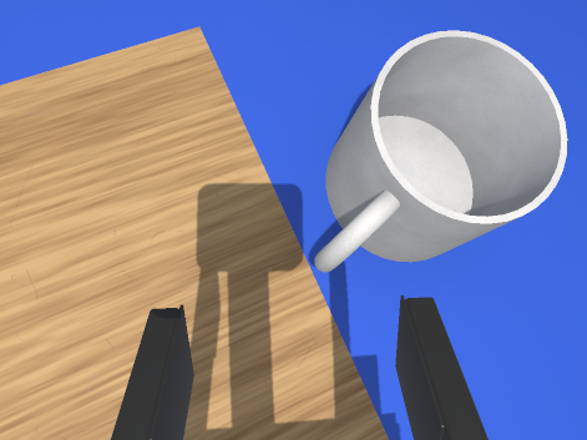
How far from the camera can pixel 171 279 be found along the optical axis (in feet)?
0.932

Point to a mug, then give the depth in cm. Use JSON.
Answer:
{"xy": [446, 147], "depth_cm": 32.3}

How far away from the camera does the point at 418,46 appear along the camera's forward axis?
0.796 ft

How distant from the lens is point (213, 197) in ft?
0.978

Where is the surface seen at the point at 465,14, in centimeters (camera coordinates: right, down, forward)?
(10.9, -13.0, 35.4)

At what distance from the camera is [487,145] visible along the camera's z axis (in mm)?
298

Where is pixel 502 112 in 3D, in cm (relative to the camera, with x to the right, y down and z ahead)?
(10.3, -5.3, 27.7)

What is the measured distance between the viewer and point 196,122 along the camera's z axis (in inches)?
12.08

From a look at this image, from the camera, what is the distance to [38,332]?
0.881ft

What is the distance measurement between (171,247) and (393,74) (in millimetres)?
138

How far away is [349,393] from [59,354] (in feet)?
0.460

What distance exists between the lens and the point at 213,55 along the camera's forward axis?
319 millimetres

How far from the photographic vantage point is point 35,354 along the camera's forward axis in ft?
0.872
